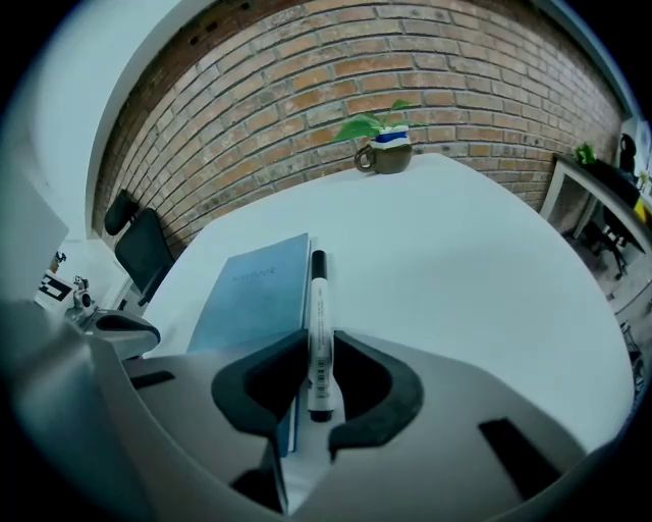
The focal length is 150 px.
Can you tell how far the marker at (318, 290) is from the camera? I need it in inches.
5.4 inches.

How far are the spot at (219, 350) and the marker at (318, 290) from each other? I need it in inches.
4.9 inches.

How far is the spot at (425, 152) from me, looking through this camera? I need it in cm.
40.4 centimeters.

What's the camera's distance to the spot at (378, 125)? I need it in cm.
22.5 centimeters.

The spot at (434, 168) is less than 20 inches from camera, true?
Yes.

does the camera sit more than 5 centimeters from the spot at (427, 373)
Yes.

